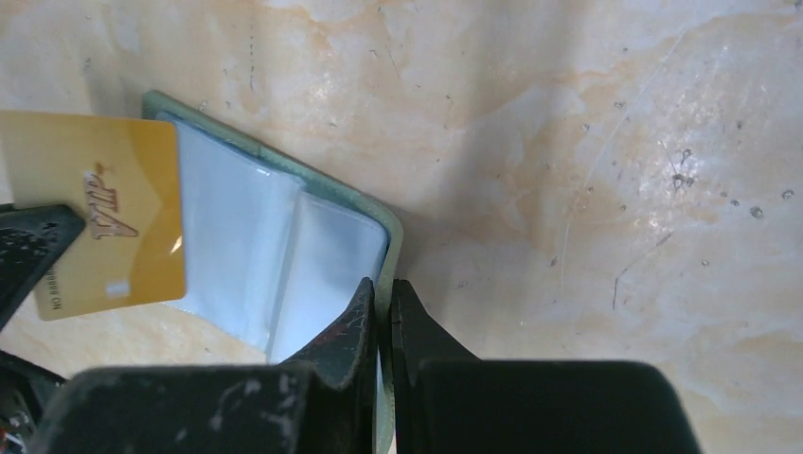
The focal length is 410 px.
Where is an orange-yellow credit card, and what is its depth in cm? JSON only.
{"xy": [93, 163], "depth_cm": 15.6}
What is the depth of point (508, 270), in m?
0.14
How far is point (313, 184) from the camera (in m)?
0.15
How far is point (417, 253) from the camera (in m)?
0.15
